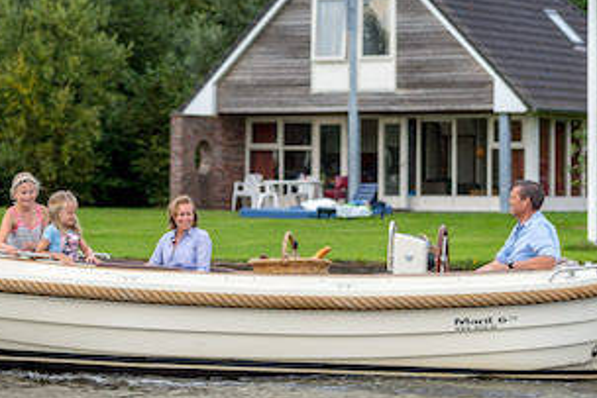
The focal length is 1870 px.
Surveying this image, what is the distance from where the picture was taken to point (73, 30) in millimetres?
49408

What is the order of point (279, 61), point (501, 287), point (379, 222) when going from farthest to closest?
point (279, 61), point (379, 222), point (501, 287)

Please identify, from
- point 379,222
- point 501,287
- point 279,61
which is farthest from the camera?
point 279,61

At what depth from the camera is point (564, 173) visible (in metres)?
44.3

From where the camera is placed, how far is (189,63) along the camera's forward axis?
5397 centimetres

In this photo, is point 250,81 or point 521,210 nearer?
point 521,210

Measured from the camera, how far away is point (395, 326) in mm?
15930

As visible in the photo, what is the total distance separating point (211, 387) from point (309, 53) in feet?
93.8

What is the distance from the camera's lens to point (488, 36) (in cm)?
4218

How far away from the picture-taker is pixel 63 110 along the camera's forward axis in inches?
1892

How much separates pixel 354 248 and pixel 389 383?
1328cm

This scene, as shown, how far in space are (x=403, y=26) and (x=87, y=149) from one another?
10181 millimetres

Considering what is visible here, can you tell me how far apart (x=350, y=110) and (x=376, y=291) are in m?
26.2

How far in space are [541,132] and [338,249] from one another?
15.1m

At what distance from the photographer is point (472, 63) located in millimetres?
41594

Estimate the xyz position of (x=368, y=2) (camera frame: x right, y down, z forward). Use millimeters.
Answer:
(1614, -4544, 43242)

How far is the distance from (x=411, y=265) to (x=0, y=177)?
33821 mm

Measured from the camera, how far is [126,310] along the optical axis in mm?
16213

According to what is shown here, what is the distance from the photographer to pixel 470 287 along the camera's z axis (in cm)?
1559

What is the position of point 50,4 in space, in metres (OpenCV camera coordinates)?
(-6.62, -5.18, 49.62)

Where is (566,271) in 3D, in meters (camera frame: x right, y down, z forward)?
(2.23, 0.60, 15.67)

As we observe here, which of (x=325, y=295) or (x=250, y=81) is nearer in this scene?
(x=325, y=295)
